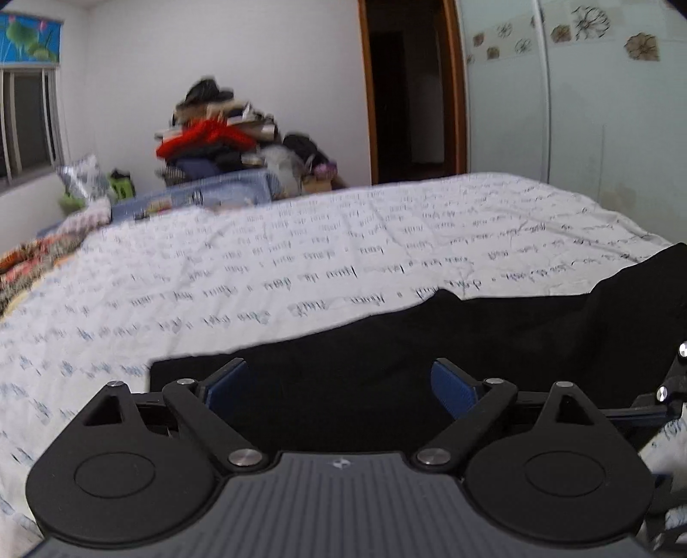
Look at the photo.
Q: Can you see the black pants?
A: Yes.
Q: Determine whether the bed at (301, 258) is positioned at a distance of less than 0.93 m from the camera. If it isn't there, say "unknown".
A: Yes.
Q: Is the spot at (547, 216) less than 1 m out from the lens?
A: Yes.
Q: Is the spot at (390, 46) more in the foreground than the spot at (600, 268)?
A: No.
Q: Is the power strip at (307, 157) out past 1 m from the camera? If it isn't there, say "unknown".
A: unknown
